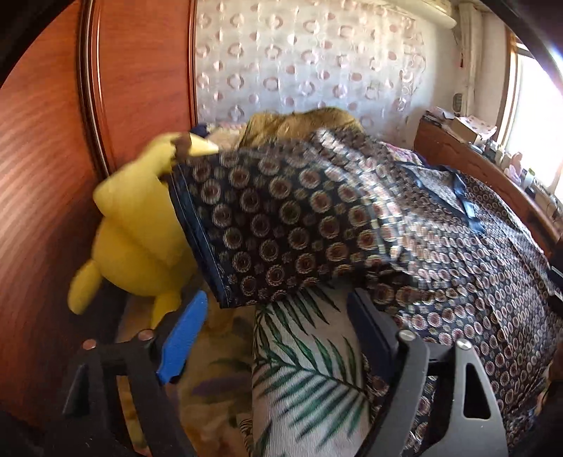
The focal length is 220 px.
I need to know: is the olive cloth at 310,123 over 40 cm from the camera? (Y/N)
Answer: N
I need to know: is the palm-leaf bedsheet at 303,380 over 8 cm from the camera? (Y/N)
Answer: Y
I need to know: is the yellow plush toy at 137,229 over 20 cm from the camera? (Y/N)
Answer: Y
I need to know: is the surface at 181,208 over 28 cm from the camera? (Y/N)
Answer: N
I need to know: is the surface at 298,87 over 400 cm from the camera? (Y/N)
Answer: N
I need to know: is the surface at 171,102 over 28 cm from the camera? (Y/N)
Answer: Y
